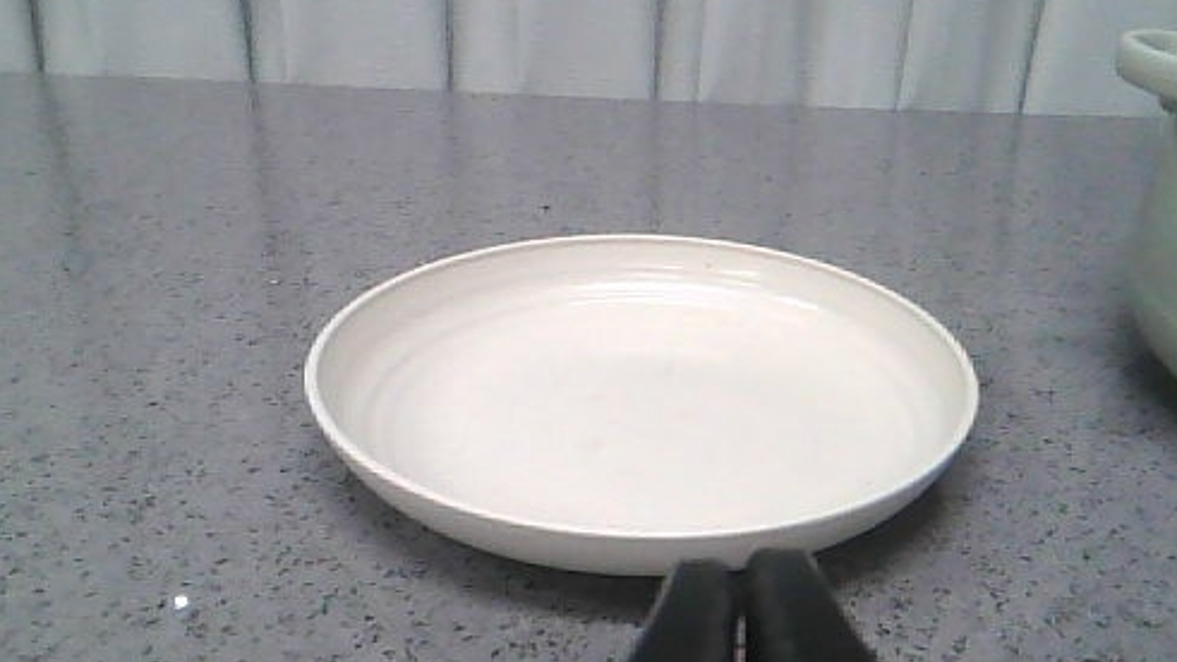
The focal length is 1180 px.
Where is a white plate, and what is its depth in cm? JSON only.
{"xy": [643, 389], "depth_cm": 38.2}
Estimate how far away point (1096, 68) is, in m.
0.779
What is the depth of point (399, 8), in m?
0.729
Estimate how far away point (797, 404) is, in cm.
37.6
